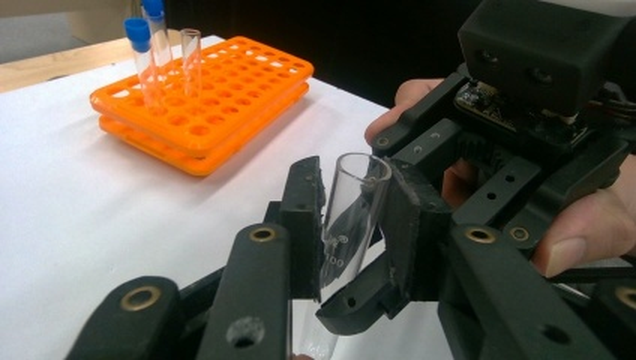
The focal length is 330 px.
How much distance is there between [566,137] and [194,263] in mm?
229

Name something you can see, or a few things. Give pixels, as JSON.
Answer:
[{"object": "clear glass test tube", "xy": [353, 206]}]

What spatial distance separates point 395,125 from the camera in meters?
0.140

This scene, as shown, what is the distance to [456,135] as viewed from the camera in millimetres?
132

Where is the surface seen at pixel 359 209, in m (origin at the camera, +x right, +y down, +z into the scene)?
(0.012, 0.008, 0.088)

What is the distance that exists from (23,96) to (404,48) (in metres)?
0.924

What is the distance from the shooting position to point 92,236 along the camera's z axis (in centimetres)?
23.6

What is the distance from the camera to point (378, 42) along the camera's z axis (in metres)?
1.025

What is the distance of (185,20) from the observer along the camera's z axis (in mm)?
1308

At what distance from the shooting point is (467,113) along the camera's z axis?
131mm

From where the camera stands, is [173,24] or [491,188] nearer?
[491,188]

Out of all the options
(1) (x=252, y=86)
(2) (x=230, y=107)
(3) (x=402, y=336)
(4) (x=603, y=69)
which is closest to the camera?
(4) (x=603, y=69)

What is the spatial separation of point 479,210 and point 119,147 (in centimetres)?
31.9

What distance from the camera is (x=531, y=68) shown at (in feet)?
0.321

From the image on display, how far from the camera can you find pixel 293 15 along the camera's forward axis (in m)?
1.148

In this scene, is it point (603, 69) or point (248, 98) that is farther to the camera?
point (248, 98)

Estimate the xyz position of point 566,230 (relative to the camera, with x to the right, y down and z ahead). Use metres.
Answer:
(0.082, 0.017, 0.106)

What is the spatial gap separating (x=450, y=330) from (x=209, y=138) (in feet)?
0.804
